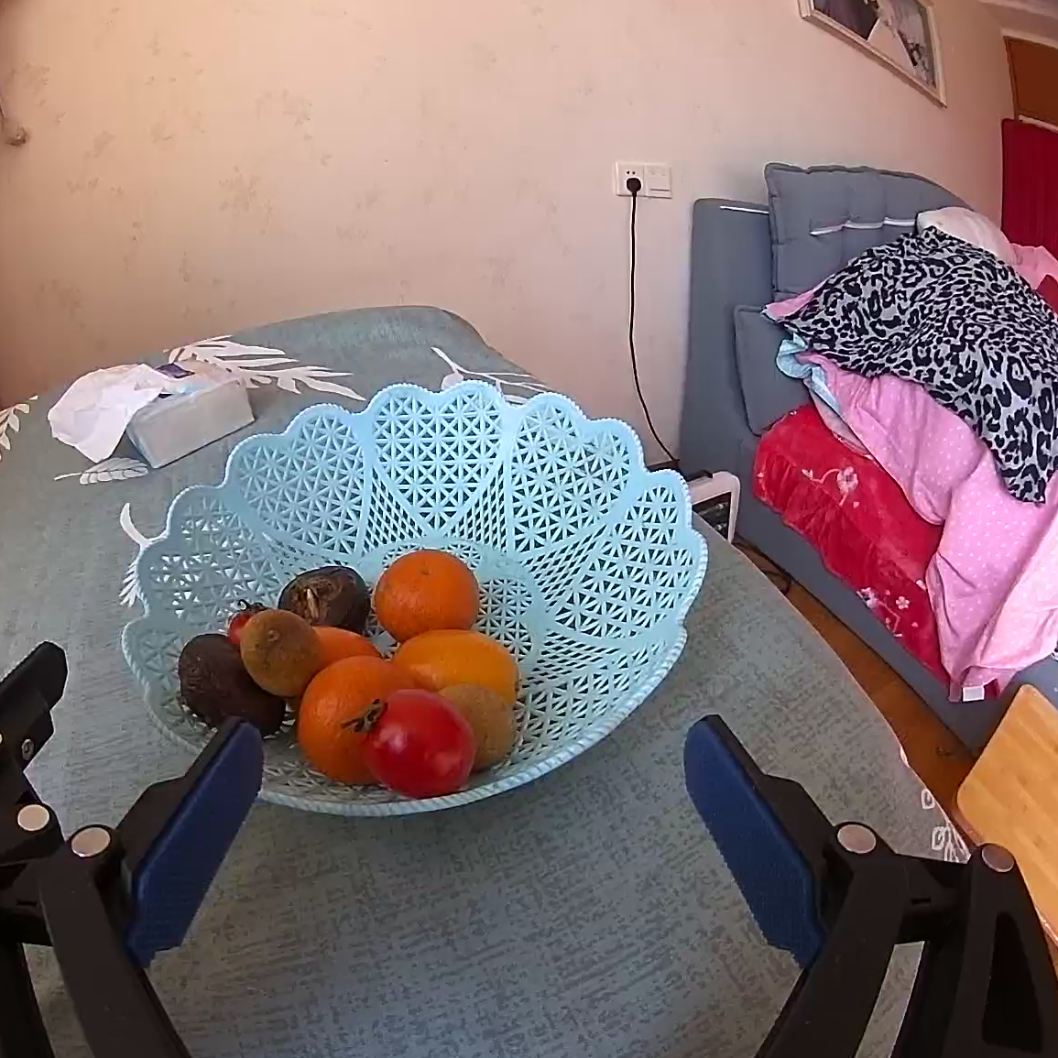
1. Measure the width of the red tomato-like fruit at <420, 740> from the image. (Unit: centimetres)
3
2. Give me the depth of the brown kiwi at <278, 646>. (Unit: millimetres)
162
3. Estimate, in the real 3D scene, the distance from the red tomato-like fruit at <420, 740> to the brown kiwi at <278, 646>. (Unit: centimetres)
6
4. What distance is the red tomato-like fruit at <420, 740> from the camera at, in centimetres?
13
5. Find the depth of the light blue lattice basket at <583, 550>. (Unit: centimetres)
24
